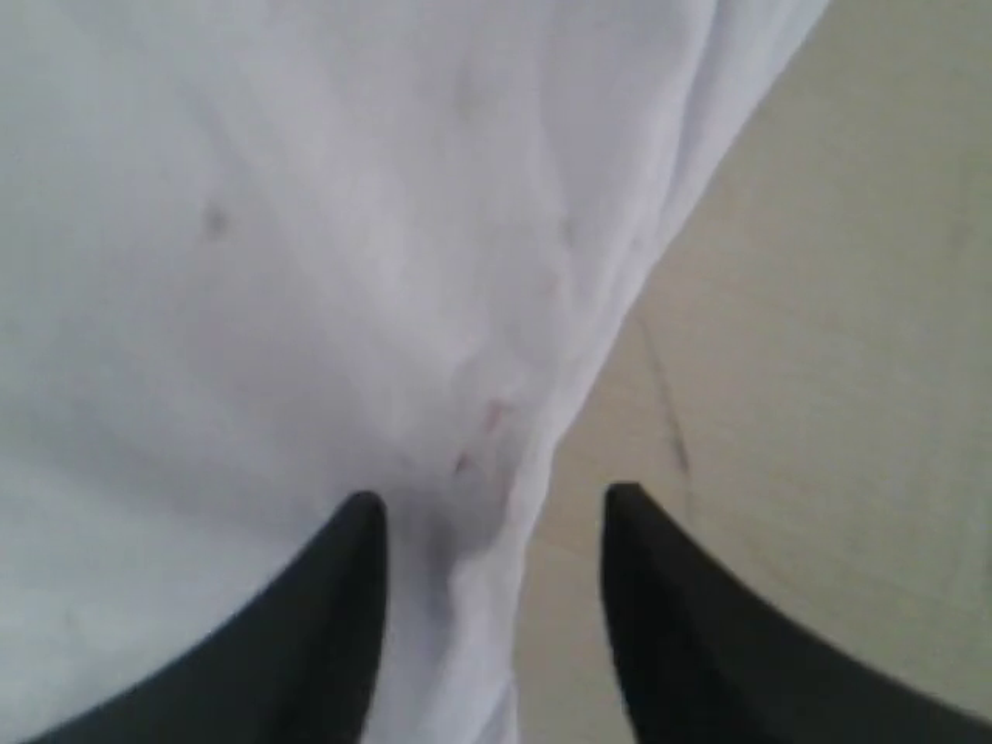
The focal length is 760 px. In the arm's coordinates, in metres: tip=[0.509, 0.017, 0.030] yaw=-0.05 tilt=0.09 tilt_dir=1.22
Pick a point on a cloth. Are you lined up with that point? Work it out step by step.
Cloth: pixel (332, 247)
Where the gripper would land: (496, 479)
Offset right in the picture ≈ -0.029 m
Offset up in the picture ≈ 0.044 m
Picture right, in the arm's axes = (cos(yaw), sin(yaw)) = (cos(-0.05), sin(-0.05)) = (0.999, -0.050)
Picture up, in the arm's axes = (-sin(yaw), cos(yaw)) = (0.050, 0.999)
Move = offset right · picture right + offset up · picture up = -0.029 · (0.999, -0.050) + 0.044 · (0.050, 0.999) = (-0.027, 0.045) m
New position = tip + move = (0.509, 0.017) + (-0.027, 0.045) = (0.482, 0.062) m
Length of the move = √((-0.027)² + 0.045²) = 0.052 m
Lined up (within 0.02 m)? 0.052 ≥ 0.02, so no
